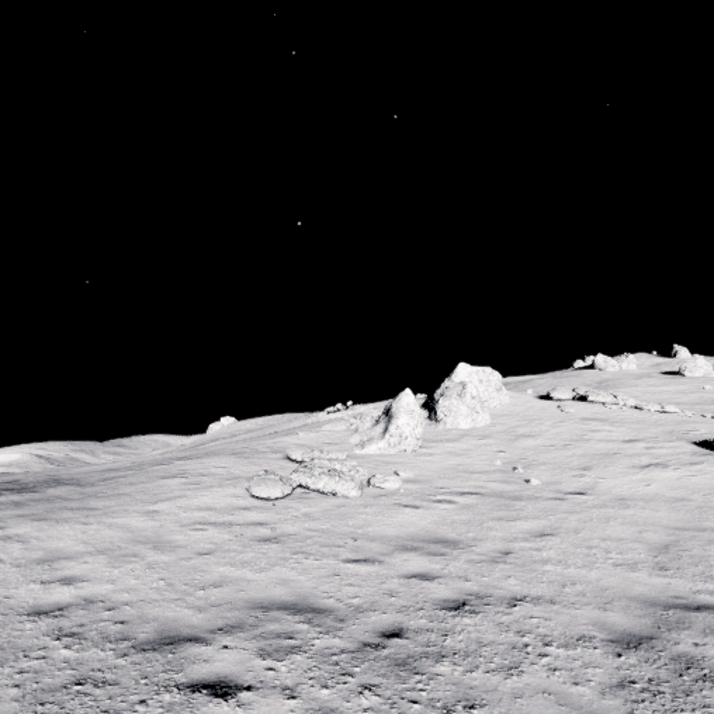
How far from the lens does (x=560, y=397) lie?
24162 millimetres

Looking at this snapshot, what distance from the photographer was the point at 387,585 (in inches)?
285

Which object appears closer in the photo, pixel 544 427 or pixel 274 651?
pixel 274 651

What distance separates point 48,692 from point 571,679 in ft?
18.0

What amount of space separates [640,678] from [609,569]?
3.45m

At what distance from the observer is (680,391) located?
42313mm

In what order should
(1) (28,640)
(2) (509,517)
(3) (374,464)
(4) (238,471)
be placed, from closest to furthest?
(1) (28,640) → (2) (509,517) → (4) (238,471) → (3) (374,464)

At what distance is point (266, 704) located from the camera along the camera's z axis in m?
4.18

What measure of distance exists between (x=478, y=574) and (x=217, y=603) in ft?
14.6

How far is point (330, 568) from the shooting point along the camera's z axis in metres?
7.79

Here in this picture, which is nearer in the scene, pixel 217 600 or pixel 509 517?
pixel 217 600

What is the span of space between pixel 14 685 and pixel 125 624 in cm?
146

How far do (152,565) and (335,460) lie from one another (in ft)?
23.3

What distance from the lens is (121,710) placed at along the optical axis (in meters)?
3.92

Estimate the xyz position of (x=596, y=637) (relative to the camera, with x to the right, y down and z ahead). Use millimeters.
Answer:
(3082, 3680, 5969)

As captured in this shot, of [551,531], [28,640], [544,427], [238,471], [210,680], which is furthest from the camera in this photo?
[544,427]

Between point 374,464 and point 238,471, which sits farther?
point 374,464

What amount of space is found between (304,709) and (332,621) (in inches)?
70.4

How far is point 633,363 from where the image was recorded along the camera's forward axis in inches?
2751

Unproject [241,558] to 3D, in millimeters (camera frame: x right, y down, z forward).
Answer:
(-2174, 3790, 8038)

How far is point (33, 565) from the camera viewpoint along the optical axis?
290 inches

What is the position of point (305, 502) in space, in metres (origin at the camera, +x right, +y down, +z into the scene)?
(-1.40, 3.94, 11.72)

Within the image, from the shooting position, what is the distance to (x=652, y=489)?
13.3 m
